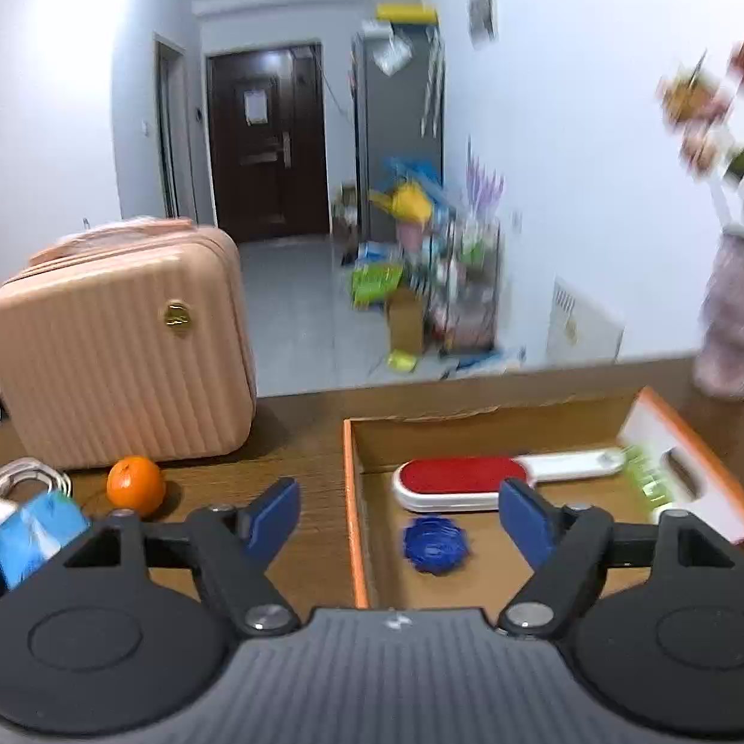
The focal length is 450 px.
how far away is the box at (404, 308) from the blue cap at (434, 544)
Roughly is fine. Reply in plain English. Close to 1.9 meters.
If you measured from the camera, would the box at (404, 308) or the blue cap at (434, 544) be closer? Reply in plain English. That would be the blue cap.
